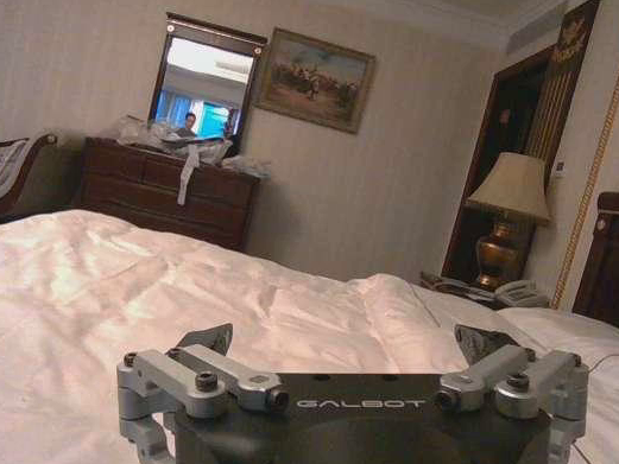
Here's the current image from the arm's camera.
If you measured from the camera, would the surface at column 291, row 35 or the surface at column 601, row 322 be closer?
the surface at column 601, row 322
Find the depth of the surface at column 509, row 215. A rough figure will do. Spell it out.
two hundred thirty-eight centimetres
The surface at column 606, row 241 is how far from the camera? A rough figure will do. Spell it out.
one hundred eighty-nine centimetres
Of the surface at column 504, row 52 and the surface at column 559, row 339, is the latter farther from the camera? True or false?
false
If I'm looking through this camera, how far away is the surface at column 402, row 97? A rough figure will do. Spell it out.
three hundred sixty-six centimetres
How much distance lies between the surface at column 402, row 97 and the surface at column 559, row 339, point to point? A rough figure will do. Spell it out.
two hundred sixty-two centimetres
